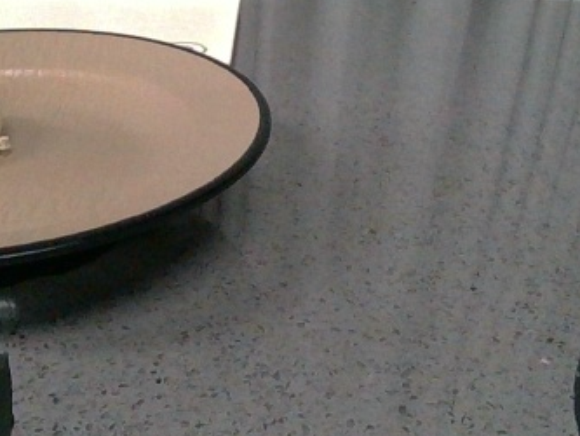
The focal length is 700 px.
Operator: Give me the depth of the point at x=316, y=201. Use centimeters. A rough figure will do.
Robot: 32 centimeters
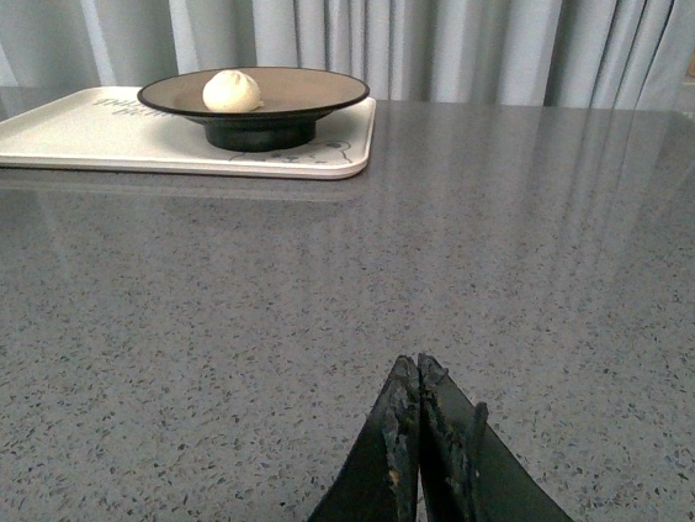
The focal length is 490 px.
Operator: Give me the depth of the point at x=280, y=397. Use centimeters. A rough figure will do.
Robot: 21 centimeters
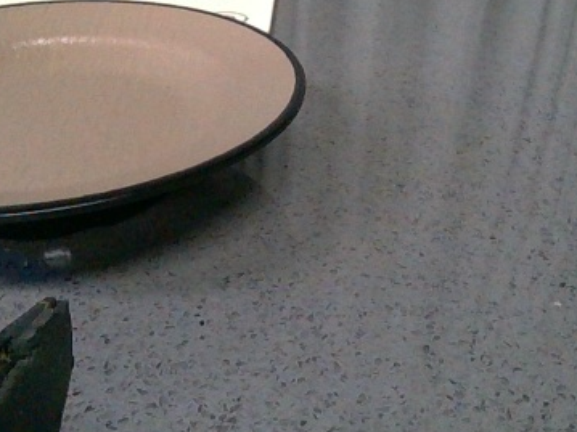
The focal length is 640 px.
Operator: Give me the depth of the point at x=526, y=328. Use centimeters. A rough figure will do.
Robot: 22 centimeters
